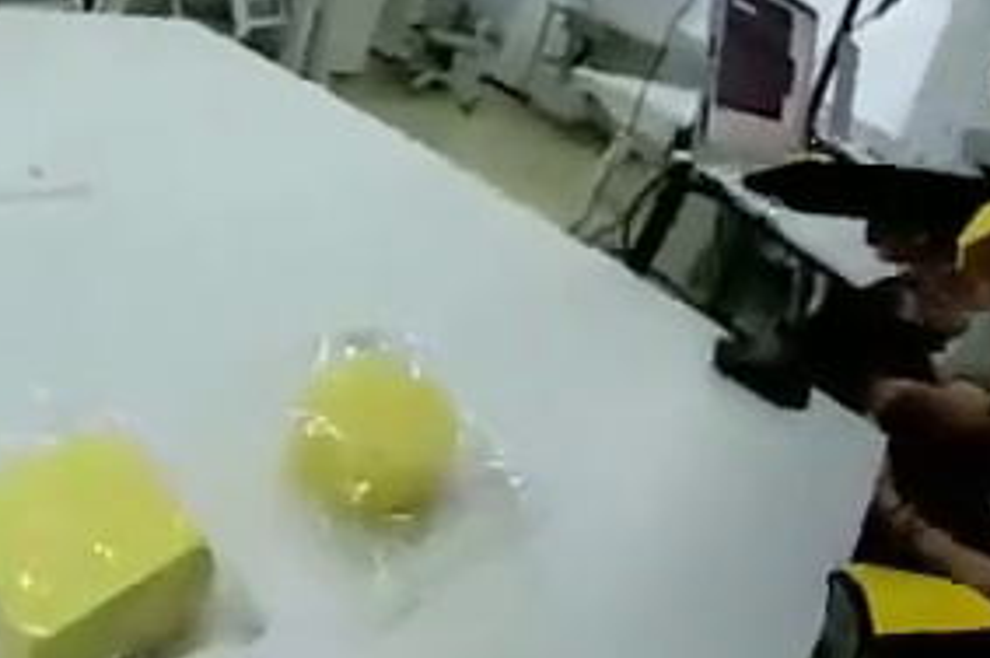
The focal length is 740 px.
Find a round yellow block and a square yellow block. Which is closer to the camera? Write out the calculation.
Round yellow block: at (379, 425), depth ≈ 32.9 cm
Square yellow block: at (92, 561), depth ≈ 21.1 cm
Compare the depths: 21.1 < 32.9
Closer: square yellow block
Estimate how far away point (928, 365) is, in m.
1.29
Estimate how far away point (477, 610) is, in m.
0.29
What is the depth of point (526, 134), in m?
4.36
